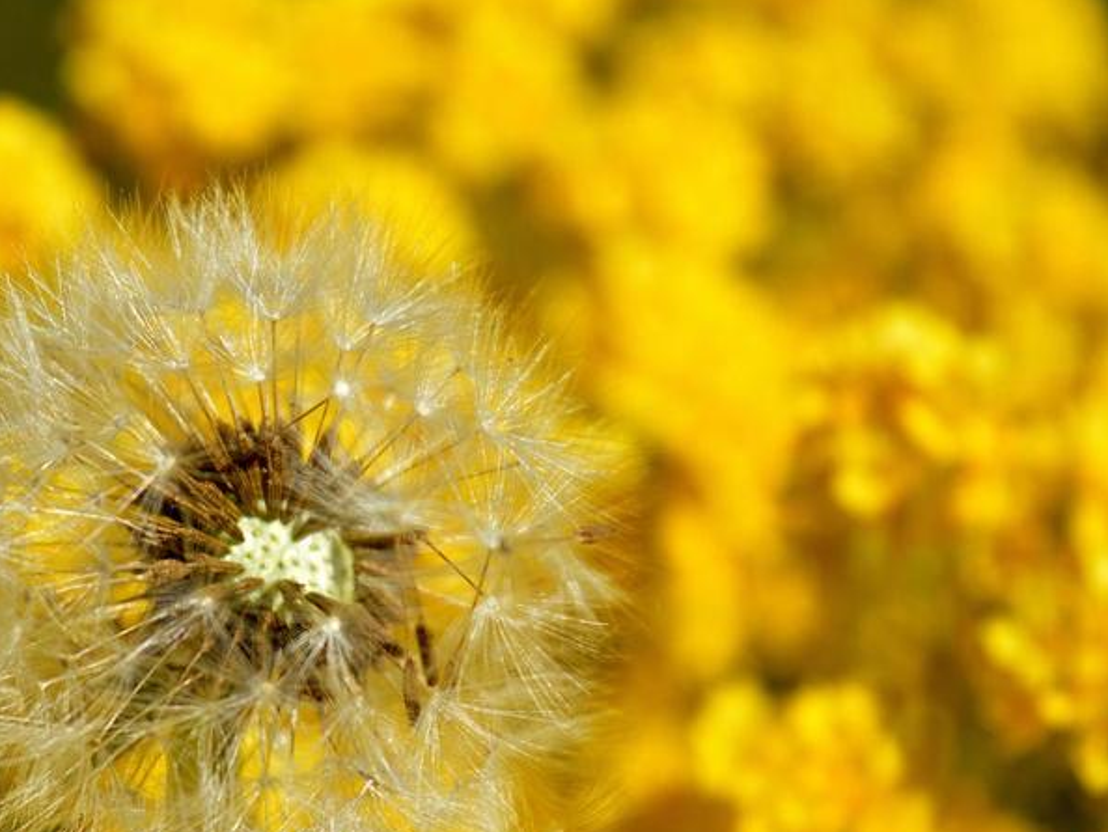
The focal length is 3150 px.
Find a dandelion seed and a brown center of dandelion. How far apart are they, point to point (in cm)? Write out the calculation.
Dandelion seed: at (260, 581), depth ≈ 18.3 cm
Brown center of dandelion: at (278, 549), depth ≈ 18.3 cm
Offset across the image ≈ 0.2 cm
Depth offset = 18.3 - 18.3 = 0.0 cm
Distance = √(offset across the image² + depth offset²) = √(0.2² + 0.0²) = 0.2 cm
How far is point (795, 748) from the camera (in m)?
0.22
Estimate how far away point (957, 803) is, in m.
0.23
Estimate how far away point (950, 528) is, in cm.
21.9
